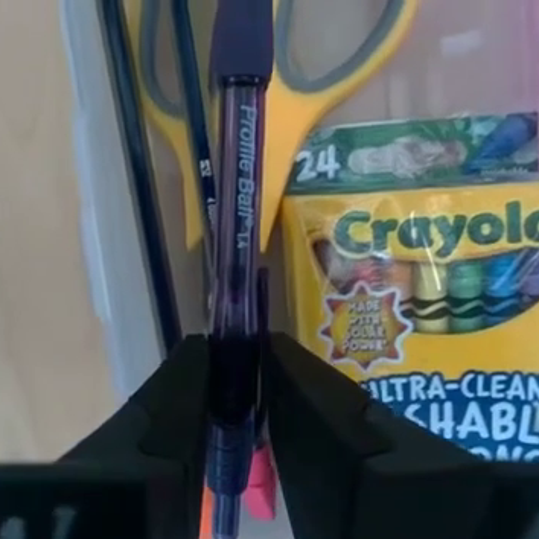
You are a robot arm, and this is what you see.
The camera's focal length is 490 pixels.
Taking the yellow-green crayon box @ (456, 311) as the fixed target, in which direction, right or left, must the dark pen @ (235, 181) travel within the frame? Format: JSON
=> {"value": "right"}
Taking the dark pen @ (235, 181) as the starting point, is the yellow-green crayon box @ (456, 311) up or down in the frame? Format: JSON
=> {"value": "down"}
